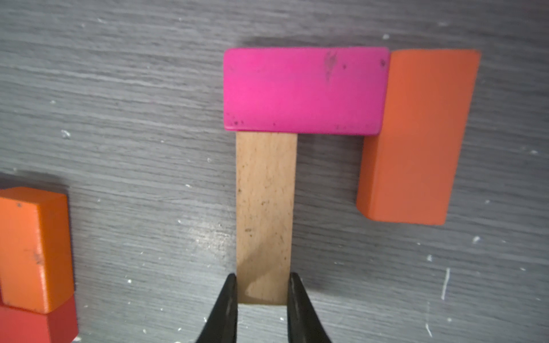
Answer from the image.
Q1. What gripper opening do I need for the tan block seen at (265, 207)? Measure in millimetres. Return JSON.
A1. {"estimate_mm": 23}

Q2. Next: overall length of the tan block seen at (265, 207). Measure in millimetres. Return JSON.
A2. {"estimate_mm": 69}

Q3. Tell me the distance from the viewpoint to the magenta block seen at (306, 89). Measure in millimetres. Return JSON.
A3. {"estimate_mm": 70}

